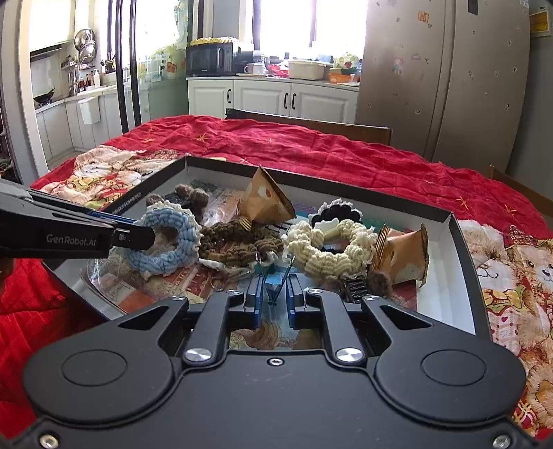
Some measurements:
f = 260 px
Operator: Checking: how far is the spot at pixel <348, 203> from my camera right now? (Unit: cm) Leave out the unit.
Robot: 21.9
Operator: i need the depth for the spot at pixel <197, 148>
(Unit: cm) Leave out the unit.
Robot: 42.8
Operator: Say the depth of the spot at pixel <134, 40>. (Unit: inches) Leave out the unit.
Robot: 49.5
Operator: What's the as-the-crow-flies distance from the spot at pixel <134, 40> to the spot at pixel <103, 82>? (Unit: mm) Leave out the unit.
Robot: 2021
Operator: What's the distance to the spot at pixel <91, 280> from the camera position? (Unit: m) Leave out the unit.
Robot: 0.162
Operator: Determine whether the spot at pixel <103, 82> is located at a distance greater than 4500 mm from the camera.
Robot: No.
